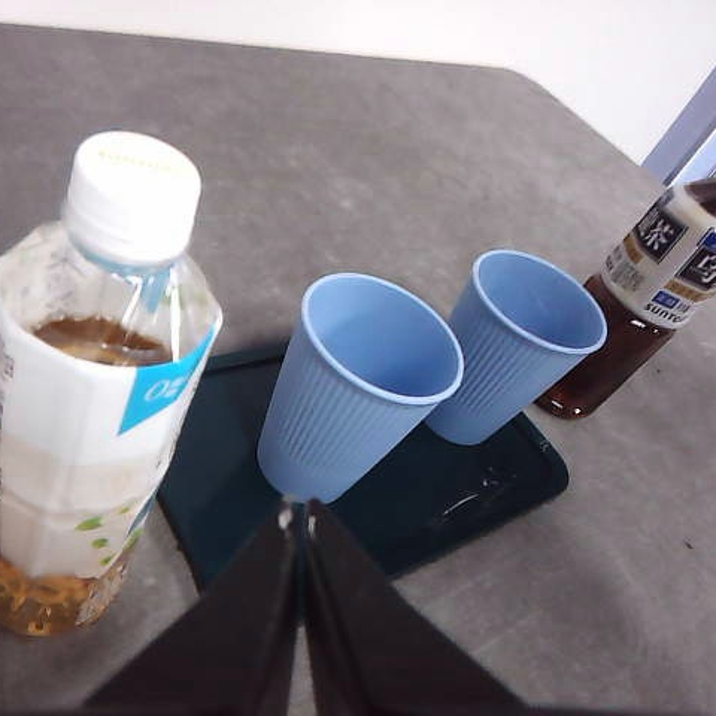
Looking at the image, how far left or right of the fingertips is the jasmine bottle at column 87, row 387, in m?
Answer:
0.056 to the left
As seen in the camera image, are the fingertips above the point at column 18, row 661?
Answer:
yes
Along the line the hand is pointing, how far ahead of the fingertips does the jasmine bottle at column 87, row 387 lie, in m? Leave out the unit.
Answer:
0.055
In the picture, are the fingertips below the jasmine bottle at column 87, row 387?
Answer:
yes
